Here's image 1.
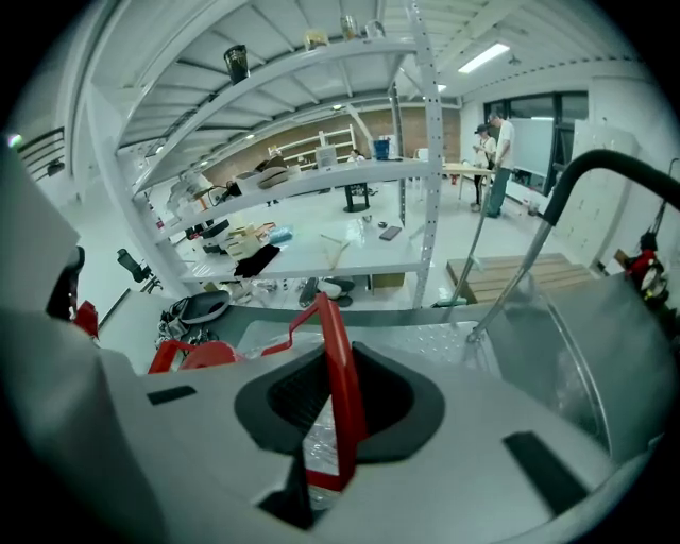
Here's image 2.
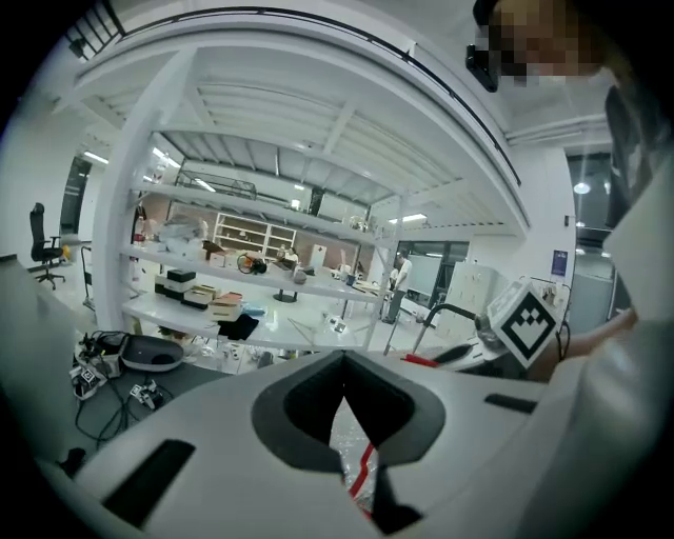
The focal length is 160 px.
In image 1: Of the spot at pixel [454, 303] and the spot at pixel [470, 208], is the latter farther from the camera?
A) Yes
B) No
A

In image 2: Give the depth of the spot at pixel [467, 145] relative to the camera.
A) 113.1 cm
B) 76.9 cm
A

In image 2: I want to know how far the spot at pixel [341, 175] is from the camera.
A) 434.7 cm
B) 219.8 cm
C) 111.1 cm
C

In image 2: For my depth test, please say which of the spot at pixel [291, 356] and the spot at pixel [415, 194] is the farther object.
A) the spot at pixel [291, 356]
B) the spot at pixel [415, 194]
B

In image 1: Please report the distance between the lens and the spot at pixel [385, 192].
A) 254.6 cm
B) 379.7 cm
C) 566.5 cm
B

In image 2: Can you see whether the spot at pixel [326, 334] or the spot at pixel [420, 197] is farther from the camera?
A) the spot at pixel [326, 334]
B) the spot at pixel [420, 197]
B

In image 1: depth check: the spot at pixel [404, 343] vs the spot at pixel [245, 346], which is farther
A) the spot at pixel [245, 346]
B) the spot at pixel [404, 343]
A

